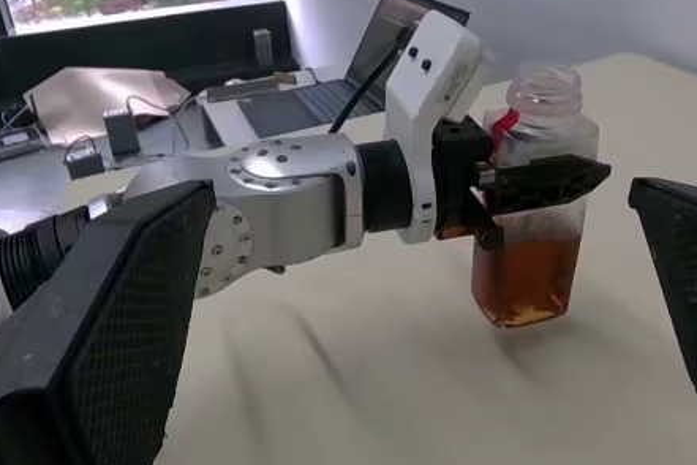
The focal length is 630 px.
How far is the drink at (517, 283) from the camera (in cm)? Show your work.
Physical span ≈ 5.7 cm
Endpoints: (471, 287), (572, 279)
Apparent span = sqrt((572 - 471)^2 + (287 - 279)^2) = 101 px
Depth = focal length * physical span / apparent span = 630 * 5.7 / 101 = 35.6 cm
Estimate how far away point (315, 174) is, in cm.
28.2
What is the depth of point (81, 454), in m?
0.060
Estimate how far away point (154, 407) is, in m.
0.075
